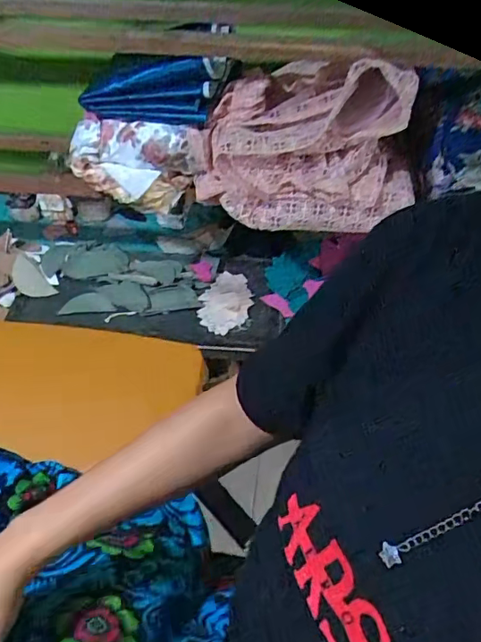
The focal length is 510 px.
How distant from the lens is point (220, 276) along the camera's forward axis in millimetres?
1044

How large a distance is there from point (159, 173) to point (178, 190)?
0.041m

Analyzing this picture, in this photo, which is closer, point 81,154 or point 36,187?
point 81,154

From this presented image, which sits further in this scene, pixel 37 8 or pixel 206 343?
pixel 206 343

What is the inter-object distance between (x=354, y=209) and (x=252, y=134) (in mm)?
179

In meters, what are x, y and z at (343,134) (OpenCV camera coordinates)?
(0.142, -0.257, 0.710)

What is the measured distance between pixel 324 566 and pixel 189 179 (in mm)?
690

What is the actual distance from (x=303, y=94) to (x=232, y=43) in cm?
12.1

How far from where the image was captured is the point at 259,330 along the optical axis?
96.8 centimetres

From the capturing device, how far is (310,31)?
2.339 ft

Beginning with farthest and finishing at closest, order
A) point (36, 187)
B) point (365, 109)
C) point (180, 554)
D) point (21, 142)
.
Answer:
point (21, 142), point (36, 187), point (365, 109), point (180, 554)

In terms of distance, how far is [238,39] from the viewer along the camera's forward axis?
690 millimetres

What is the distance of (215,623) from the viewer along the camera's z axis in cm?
51.8

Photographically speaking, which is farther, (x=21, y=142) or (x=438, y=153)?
(x=21, y=142)

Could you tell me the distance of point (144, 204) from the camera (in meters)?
0.827

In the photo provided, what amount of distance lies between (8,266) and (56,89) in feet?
1.226

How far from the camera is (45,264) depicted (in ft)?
3.486

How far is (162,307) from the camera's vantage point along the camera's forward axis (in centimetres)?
98.0

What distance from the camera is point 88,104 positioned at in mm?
753

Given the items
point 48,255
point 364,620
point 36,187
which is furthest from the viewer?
point 48,255

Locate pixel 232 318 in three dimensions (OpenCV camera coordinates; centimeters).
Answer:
(-1.4, -0.4, 96.2)

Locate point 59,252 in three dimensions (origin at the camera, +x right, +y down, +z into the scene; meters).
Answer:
(-0.381, -0.144, 1.083)

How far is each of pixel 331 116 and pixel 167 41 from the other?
0.242 m
